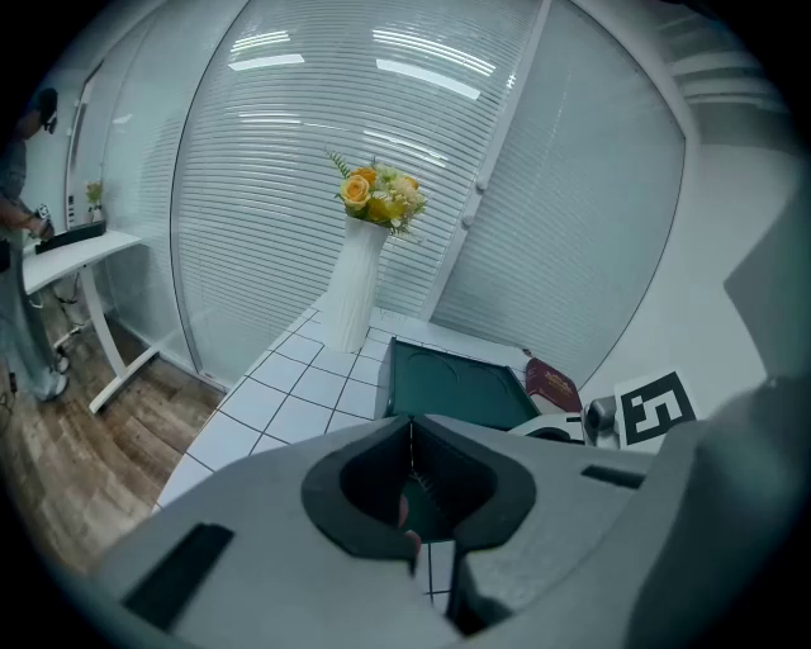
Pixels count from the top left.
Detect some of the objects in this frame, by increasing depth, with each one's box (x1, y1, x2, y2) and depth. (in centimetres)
1. yellow flower bouquet: [327, 151, 427, 235]; 20.6 cm
2. white desk: [158, 298, 528, 506]; 24.9 cm
3. green tray: [375, 337, 540, 430]; 25.8 cm
4. white vase: [324, 215, 389, 352]; 31.5 cm

